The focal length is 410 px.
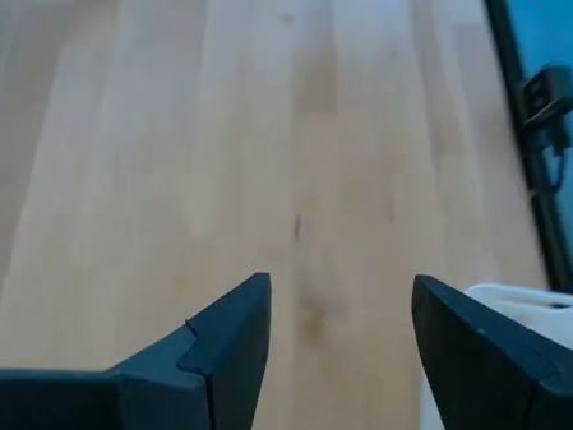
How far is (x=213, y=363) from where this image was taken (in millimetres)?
63

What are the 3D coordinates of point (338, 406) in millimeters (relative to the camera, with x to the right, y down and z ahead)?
(42, 153, 324)

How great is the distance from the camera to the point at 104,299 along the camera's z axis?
0.341 metres

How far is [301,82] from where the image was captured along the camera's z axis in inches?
17.60

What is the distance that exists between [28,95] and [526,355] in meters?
0.474

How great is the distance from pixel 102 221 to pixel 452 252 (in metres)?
0.320

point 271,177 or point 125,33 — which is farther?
point 125,33

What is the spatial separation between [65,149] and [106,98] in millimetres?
66

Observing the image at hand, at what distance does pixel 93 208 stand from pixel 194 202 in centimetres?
8.7

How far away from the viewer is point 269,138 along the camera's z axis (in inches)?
16.37

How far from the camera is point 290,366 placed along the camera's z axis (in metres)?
0.333

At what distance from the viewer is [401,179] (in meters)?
0.411

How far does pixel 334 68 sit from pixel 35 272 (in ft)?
1.162

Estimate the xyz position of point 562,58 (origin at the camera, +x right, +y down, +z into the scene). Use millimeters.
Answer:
(1139, -649, 1665)

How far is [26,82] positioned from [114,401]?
1.553 ft

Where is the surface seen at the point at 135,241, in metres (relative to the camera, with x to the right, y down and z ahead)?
(-0.130, 0.023, 0.362)

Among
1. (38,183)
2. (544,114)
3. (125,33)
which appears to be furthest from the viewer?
(125,33)

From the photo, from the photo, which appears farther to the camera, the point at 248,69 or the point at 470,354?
the point at 248,69

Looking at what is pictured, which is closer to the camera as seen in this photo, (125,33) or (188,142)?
(188,142)

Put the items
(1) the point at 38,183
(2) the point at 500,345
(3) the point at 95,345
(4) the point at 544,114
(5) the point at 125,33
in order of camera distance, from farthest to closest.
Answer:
(5) the point at 125,33, (4) the point at 544,114, (1) the point at 38,183, (3) the point at 95,345, (2) the point at 500,345

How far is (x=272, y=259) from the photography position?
366 millimetres

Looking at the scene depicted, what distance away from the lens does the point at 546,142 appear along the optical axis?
0.419 metres

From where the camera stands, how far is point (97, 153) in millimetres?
392
